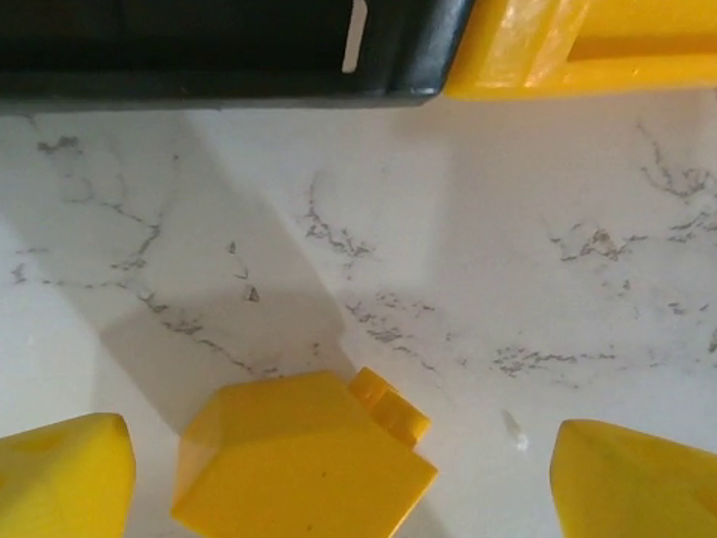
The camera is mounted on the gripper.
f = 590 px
**In terms of distance from the camera, by what margin does the spot at (508, 154) exceed the yellow lego at (300, 486)?**
0.038 metres

**Which is farther from the spot the photo was taken from, the spot at (6, 317) or the spot at (359, 53)?**
the spot at (6, 317)

**Compute the depth difference, the spot at (596, 174) minus the spot at (295, 390).**
0.023 metres

**Distance of the spot at (323, 472) from the lens?**
0.089 metres

